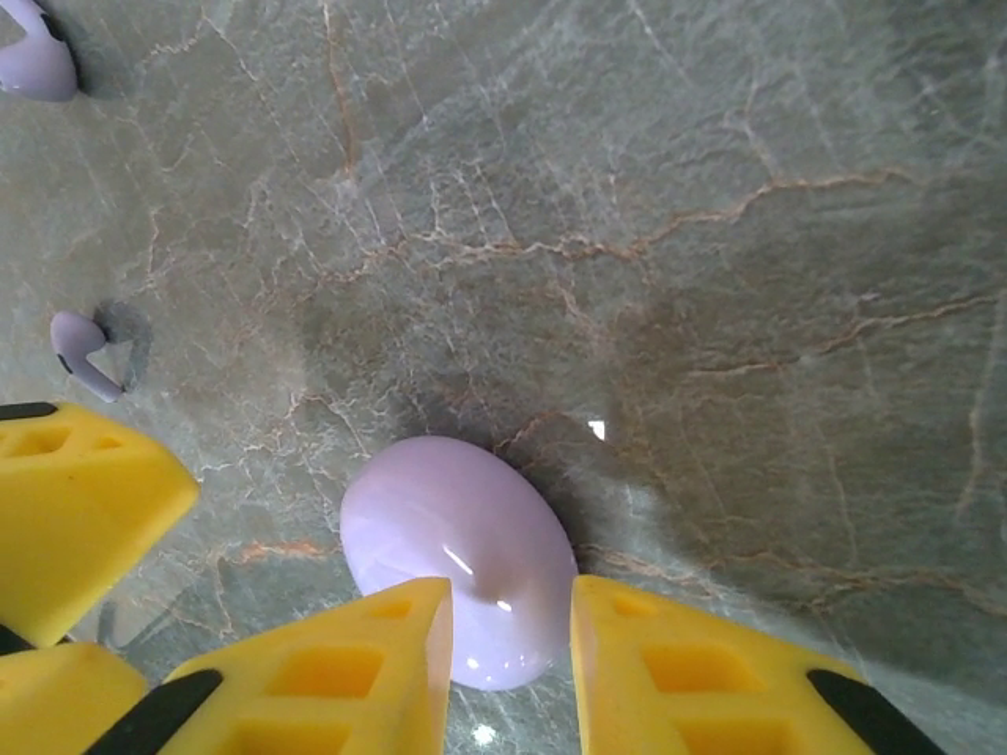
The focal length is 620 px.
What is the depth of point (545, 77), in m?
0.080
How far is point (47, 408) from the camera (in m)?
0.139
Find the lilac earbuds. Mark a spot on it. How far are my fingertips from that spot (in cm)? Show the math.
Where the fingertips would meet: pixel (512, 603), depth ≈ 9.3 cm
Lilac earbuds: pixel (84, 354), depth ≈ 19.4 cm
Ahead = object depth − fingertip depth = 19.4 − 9.3 = 10.1 cm
Right of the fingertips ≈ -13.6 cm
Down from the fingertips ≈ -4.1 cm
Total distance = √(ahead² + right² + down²) = √(10.1² + (-13.6)² + (-4.1)²) = 17.4 cm
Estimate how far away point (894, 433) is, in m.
0.072
